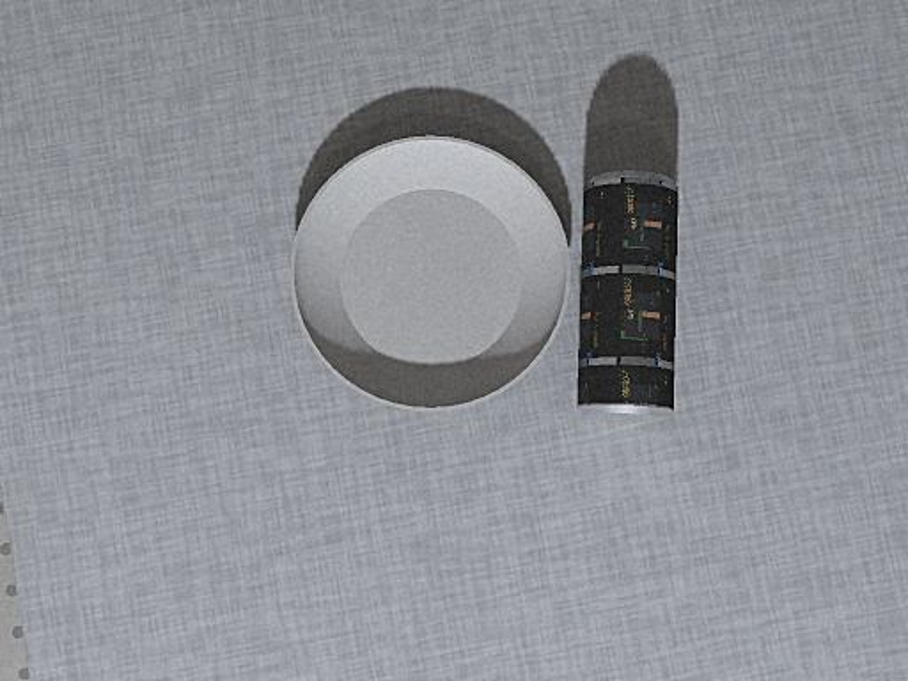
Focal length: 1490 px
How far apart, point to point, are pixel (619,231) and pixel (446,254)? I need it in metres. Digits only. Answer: 0.106
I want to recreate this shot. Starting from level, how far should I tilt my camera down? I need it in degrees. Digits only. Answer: 82
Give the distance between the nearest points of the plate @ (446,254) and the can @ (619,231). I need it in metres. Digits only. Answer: 0.006
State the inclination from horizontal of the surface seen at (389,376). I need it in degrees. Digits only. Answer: 31
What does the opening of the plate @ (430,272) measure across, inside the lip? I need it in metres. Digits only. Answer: 0.153
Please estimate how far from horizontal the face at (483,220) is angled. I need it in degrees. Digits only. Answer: 0
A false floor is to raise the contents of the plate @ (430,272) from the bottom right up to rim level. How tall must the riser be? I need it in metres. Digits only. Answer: 0.018
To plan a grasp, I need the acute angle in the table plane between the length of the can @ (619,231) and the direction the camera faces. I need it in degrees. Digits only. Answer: 4
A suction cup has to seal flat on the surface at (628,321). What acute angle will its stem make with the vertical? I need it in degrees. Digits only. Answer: 5
